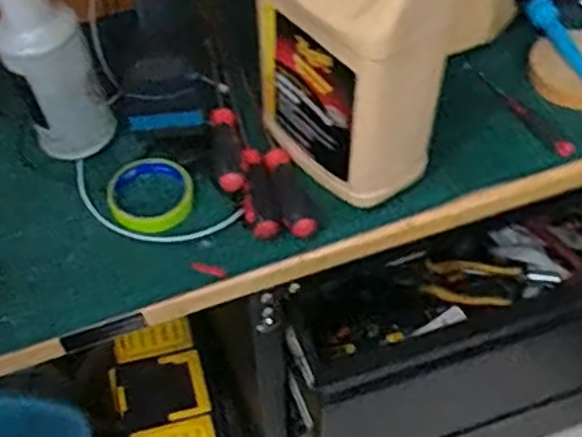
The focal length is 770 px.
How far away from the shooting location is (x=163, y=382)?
127.6 centimetres

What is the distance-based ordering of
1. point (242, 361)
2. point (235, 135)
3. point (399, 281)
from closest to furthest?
point (235, 135) → point (399, 281) → point (242, 361)

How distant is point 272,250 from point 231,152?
0.13m

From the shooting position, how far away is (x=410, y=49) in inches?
24.96

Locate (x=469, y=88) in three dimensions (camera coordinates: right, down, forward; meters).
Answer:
(0.190, -0.139, 0.849)

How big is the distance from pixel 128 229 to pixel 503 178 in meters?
0.39

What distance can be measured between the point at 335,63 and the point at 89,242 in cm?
30.9

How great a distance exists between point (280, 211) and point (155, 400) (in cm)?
63.6

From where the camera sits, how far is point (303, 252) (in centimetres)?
74.9

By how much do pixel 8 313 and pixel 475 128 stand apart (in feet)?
1.69

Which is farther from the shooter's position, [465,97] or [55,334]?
[465,97]

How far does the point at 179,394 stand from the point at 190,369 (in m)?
0.05

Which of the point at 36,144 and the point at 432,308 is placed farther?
the point at 432,308

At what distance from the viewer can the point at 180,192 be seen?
78.7 centimetres

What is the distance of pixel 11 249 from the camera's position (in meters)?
0.79

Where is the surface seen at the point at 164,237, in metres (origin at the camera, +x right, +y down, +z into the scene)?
(-0.127, 0.019, 0.770)

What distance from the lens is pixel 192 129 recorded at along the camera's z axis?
0.82 meters

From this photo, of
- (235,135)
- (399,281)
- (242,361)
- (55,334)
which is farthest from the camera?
(242,361)

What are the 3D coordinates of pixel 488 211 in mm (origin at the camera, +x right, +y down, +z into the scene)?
(196, -6, 790)

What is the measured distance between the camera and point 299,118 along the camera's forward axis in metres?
0.76

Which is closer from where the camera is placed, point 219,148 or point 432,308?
point 219,148

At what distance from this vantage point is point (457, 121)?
82.9 centimetres

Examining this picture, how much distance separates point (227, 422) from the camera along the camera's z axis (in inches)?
48.51
